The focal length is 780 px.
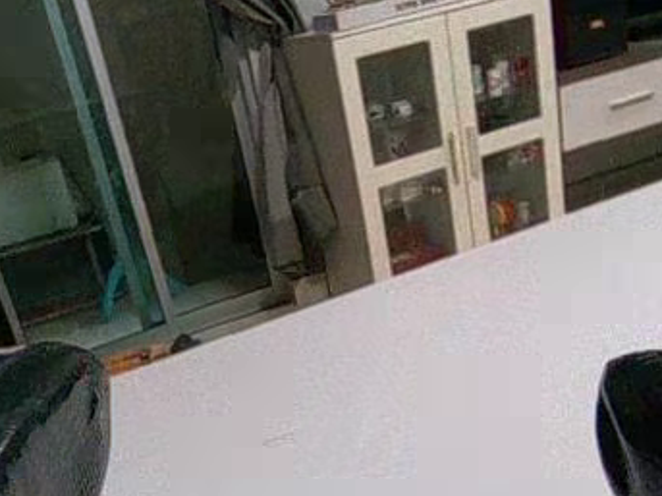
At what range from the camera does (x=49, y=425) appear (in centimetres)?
7.5

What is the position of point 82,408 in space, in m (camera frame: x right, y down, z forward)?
(-0.028, 0.018, 0.085)

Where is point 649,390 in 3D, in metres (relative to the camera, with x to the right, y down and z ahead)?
(0.034, 0.016, 0.086)

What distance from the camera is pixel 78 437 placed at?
0.08 meters

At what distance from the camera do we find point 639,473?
0.293 ft

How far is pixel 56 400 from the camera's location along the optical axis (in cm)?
7.8

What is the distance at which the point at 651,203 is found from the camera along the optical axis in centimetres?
81.3

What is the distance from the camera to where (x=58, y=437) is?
77 millimetres

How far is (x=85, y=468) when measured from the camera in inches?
3.36

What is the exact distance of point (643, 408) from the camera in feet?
0.28

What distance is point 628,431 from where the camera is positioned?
9.0cm
